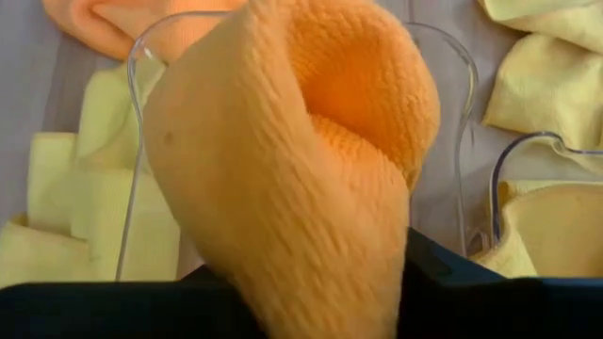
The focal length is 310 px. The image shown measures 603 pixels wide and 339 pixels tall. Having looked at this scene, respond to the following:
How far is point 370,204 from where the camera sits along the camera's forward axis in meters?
0.07

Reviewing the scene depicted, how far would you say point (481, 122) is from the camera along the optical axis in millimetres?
256

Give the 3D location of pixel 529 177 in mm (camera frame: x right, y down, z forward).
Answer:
(185, 8, 246)

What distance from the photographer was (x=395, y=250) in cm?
6.6

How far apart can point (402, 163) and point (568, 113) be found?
256 mm

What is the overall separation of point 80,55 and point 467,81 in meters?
0.33

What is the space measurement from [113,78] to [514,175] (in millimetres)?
332

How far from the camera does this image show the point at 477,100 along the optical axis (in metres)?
0.26

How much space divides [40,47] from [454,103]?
0.36 m

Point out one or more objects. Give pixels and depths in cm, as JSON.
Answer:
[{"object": "orange towel", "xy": [293, 152], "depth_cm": 5.8}]

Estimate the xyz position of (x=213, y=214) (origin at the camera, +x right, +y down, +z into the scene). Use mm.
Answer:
(-18, 10, 65)

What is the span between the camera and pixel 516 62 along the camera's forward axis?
0.853 ft

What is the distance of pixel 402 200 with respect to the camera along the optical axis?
72 millimetres

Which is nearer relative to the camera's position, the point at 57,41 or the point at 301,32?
the point at 301,32

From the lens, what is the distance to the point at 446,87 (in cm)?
26.3

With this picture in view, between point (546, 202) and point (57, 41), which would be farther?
point (57, 41)

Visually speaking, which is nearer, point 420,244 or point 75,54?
point 420,244

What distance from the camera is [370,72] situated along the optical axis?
7.3cm
